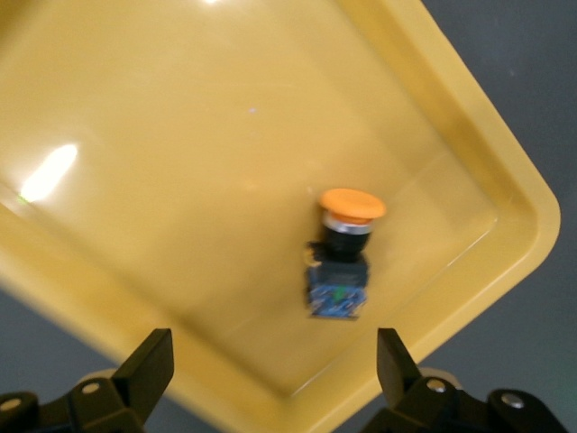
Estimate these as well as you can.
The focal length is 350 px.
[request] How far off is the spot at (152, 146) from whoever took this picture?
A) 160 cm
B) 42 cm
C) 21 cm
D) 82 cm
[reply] C)
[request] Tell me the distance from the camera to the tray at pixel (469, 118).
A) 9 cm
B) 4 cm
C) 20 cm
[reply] C)
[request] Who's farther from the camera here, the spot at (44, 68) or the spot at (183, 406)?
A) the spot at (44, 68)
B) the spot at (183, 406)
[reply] B)
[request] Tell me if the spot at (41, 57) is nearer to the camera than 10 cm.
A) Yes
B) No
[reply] B)
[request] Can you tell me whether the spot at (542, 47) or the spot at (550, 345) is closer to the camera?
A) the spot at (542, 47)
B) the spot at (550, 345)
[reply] A)
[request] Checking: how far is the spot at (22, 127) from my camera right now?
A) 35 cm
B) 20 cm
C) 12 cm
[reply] B)
